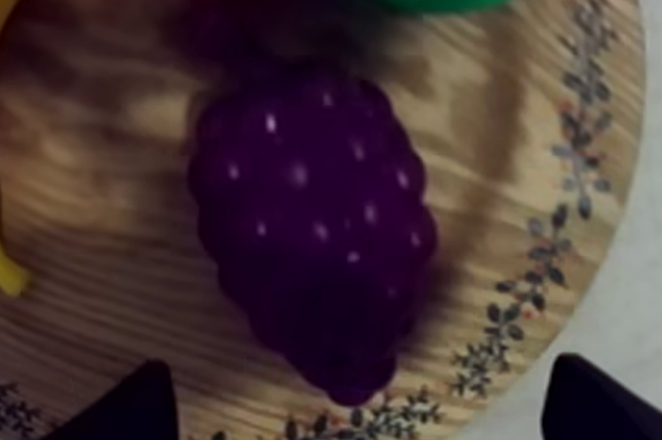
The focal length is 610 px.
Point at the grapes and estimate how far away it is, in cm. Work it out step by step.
Position in the image: (315, 222)
Edges: (219, 280), (422, 193)
Size in pixels = sqrt((422 - 219)**2 + (280 - 193)**2) = 221 px
Real size ~ 6.3 cm
Distance from the camera = focal length * real size / size in pixels = 610 * 6.3 / 221 = 17.4 cm
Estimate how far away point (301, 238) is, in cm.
16.3
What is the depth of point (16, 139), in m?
0.19
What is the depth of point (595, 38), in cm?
19.7
